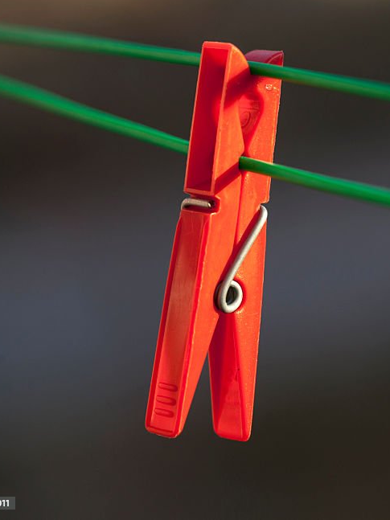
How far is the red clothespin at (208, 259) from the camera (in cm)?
45.6
